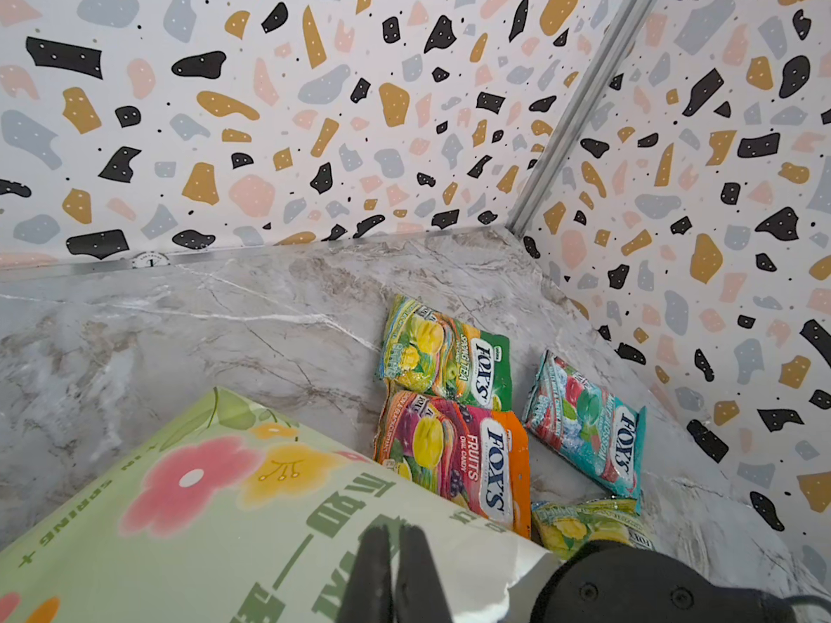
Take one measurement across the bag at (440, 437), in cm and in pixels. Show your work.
Actual size: about 16.1 cm
Edge pixels: (383, 410), (529, 480)
Size in pixels = sqrt((529 - 383)^2 + (480 - 410)^2) = 162 px
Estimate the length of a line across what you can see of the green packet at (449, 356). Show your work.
Actual size: about 16.4 cm
Edge pixels: (383, 335), (510, 377)
Size in pixels = sqrt((510 - 383)^2 + (377 - 335)^2) = 134 px
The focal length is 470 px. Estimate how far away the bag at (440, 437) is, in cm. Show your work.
Depth = focal length * actual size / size in pixels = 470 * 16.1 / 162 = 46.7 cm
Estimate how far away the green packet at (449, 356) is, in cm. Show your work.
Depth = focal length * actual size / size in pixels = 470 * 16.4 / 134 = 57.5 cm
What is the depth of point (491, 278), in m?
0.719
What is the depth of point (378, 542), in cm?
8.8
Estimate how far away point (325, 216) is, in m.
0.655
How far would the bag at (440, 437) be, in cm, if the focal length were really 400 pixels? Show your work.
Depth = focal length * actual size / size in pixels = 400 * 16.1 / 162 = 39.8 cm
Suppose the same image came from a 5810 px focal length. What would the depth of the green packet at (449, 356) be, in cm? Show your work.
Depth = focal length * actual size / size in pixels = 5810 * 16.4 / 134 = 711.1 cm
